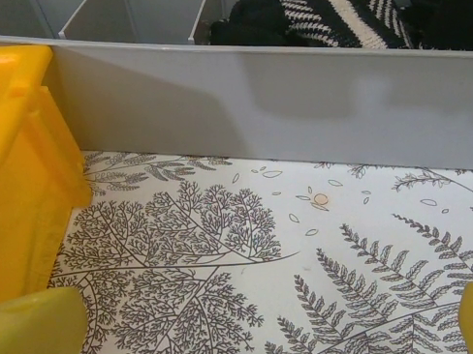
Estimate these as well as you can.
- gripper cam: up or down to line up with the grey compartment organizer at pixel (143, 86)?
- up
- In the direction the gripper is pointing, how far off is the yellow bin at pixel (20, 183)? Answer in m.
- 0.065m
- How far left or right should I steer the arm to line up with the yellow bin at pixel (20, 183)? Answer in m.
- left: 0.101m
